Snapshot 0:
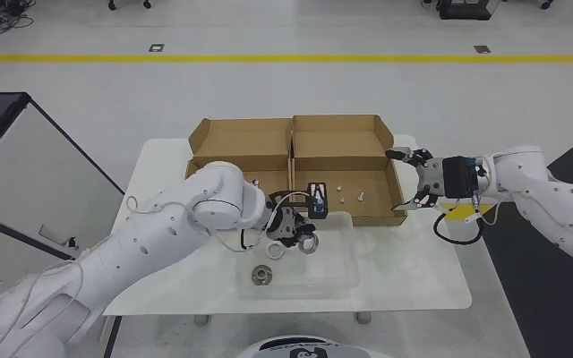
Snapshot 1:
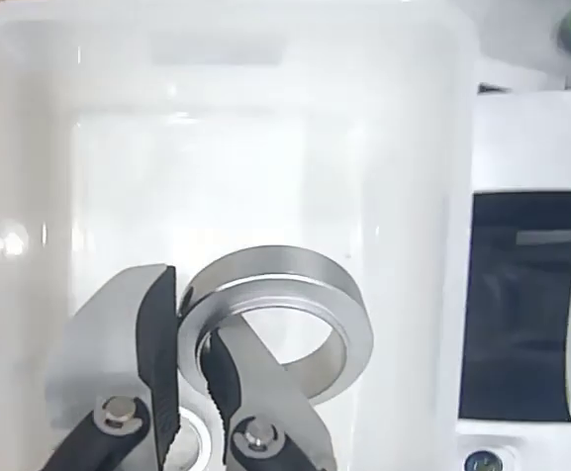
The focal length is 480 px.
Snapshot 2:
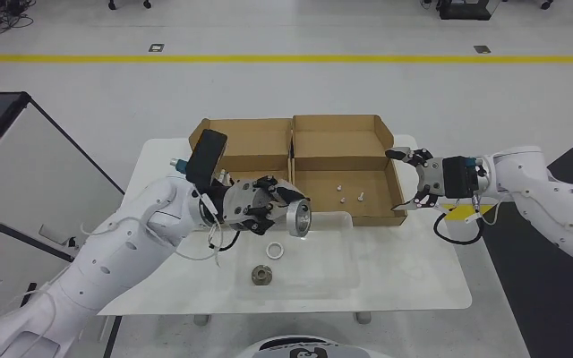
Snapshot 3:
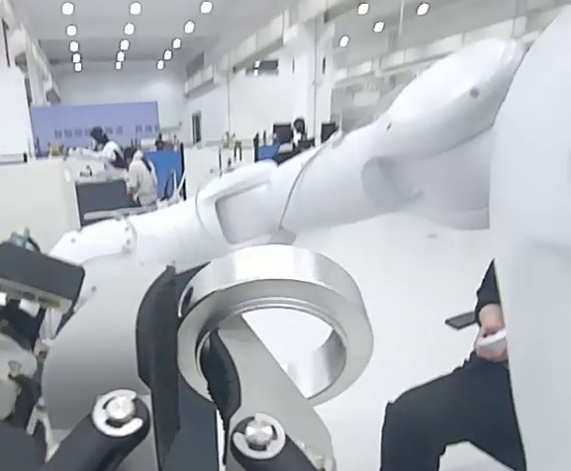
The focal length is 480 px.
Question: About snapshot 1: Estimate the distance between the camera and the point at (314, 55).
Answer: ~0.231 meters

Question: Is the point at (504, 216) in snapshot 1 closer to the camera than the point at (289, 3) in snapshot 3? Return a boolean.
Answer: true

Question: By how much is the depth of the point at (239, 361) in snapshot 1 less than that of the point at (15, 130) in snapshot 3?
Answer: 6.587 meters

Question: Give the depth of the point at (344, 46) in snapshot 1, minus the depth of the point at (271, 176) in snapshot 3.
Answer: -0.352 meters

